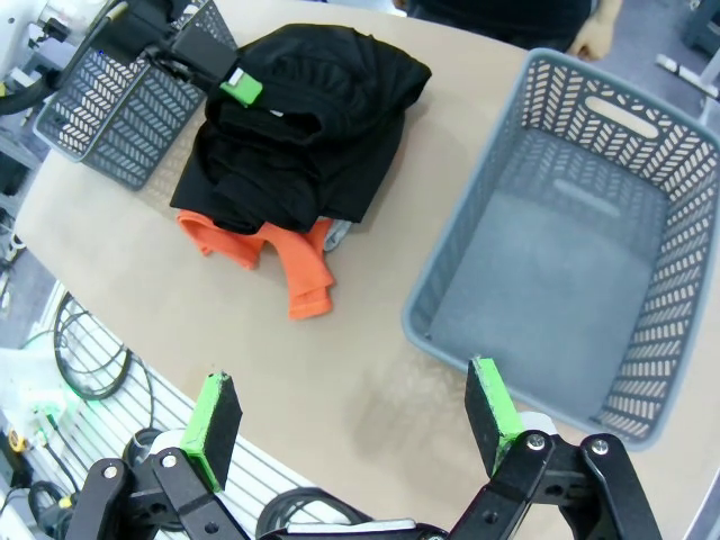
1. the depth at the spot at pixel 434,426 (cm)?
38.7 cm or so.
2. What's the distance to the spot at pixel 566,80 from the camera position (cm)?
It's 33.6 cm away.
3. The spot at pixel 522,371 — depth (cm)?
37.8 cm or so.
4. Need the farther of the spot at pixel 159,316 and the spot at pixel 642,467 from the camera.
The spot at pixel 159,316, by depth.
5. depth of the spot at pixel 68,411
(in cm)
Estimated at 63.7 cm.
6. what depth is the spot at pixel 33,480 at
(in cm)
Around 63.7 cm.
